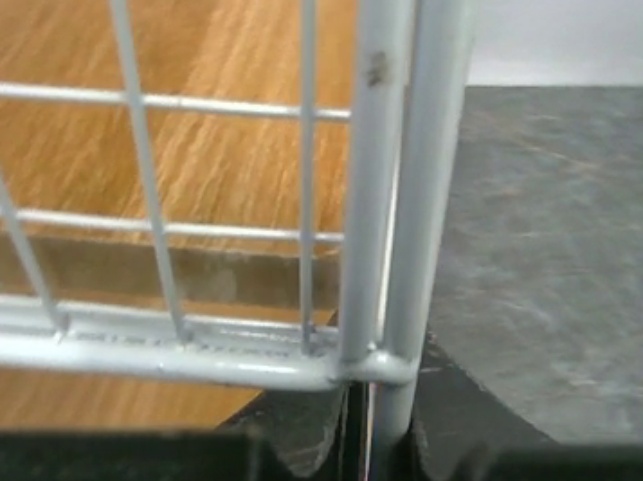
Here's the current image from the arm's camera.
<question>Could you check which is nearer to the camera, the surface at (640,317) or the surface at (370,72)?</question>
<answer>the surface at (370,72)</answer>
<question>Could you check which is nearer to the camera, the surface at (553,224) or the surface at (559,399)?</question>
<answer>the surface at (559,399)</answer>
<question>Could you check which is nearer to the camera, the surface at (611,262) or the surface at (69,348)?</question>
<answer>the surface at (69,348)</answer>
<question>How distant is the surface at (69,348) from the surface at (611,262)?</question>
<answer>366 millimetres</answer>
